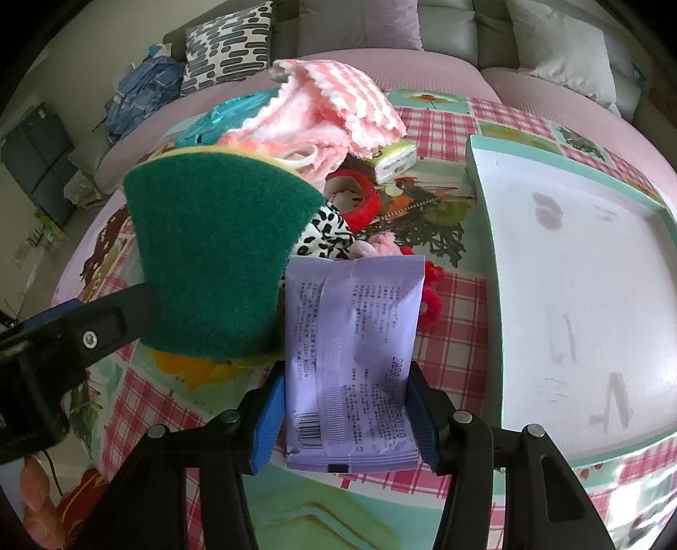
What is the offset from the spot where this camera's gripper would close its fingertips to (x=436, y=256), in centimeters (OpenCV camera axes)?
(5.8, -6.3, 2.6)

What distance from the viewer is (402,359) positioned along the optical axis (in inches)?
4.09

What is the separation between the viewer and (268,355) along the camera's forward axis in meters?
0.14

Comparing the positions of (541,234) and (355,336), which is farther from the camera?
(541,234)

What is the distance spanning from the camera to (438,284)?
14.5 centimetres

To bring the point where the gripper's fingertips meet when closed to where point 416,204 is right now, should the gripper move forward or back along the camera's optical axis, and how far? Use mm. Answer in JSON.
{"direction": "forward", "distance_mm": 49}

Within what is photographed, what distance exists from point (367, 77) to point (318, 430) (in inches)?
9.38

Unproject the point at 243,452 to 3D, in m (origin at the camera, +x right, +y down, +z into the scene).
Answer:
(-0.029, 0.046, 0.064)

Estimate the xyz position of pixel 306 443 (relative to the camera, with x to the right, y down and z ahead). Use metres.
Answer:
(-0.016, 0.065, 0.104)

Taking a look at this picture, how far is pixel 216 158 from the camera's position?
6.6cm

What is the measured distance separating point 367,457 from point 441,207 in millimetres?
168

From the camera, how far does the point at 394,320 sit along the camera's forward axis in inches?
4.02

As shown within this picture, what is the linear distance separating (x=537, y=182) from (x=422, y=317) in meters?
0.18

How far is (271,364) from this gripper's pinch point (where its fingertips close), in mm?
43

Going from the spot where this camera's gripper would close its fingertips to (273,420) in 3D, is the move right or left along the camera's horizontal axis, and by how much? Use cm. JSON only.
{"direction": "left", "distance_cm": 2.7}

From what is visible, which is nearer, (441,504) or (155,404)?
(441,504)

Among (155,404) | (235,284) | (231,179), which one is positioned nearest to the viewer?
(231,179)

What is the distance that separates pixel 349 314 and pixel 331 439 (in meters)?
0.06

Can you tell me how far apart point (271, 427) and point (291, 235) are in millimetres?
71

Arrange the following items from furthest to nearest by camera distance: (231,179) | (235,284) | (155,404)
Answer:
(155,404) → (235,284) → (231,179)

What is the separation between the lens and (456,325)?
133 millimetres

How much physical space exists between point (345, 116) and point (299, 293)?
4.24 inches

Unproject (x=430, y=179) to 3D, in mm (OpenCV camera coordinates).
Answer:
(72, -98, 190)

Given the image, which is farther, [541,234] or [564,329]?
[541,234]

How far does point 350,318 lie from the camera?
10.4 centimetres

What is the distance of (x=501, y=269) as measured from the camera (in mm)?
140

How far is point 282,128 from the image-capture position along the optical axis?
0.388 ft
